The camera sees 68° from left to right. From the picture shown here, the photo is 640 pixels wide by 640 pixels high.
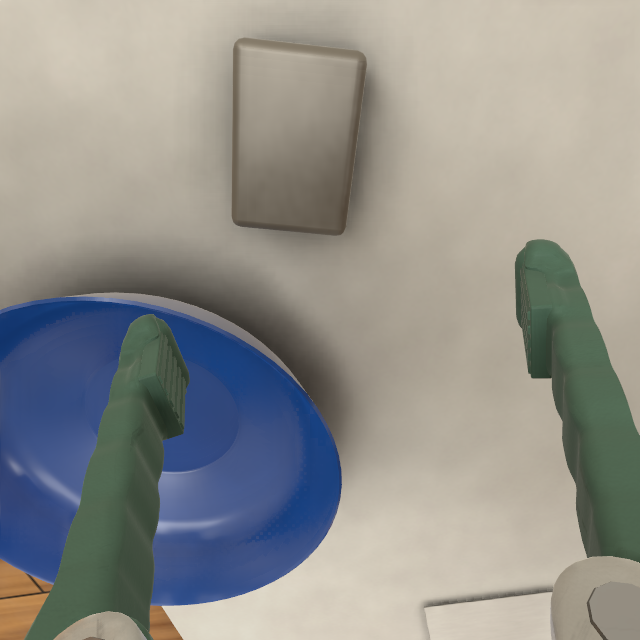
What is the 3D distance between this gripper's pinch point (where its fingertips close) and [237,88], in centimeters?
14.8

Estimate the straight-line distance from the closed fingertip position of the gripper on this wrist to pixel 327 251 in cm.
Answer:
16.8

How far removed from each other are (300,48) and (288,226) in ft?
0.30

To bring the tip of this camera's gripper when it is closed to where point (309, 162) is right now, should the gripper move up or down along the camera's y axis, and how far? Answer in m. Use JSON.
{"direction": "up", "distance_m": 0.087}

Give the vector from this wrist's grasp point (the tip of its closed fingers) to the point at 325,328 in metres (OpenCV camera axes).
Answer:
(-0.003, 0.008, 0.192)

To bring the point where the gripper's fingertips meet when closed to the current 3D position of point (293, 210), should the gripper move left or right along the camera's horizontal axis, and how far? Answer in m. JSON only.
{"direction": "left", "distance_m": 0.023}

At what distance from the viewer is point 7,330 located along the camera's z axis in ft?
1.04

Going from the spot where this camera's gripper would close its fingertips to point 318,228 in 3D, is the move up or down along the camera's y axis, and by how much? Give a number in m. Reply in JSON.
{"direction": "up", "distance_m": 0.054}

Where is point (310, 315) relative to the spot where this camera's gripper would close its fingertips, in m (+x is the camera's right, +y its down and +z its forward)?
(-0.015, -0.002, 0.186)

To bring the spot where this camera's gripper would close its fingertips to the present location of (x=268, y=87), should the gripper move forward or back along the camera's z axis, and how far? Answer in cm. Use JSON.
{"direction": "forward", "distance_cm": 7.0}

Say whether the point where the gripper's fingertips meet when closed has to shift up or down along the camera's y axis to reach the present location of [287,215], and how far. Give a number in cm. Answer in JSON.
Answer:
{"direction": "up", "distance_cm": 6.1}

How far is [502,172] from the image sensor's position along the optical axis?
31.1 centimetres

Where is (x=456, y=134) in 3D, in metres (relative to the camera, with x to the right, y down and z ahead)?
(0.087, -0.118, 0.300)

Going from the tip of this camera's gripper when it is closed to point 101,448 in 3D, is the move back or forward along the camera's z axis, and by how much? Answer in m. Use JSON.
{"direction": "back", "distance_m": 0.057}

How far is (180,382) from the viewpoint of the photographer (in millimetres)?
171

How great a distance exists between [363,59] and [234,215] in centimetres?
10.9

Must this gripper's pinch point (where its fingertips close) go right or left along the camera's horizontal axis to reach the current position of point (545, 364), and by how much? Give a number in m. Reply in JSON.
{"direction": "right", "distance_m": 0.058}

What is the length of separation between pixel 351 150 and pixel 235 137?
0.06m

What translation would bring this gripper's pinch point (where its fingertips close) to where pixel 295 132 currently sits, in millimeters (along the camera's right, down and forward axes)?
(-21, -101, 80)

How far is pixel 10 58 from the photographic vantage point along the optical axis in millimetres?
279
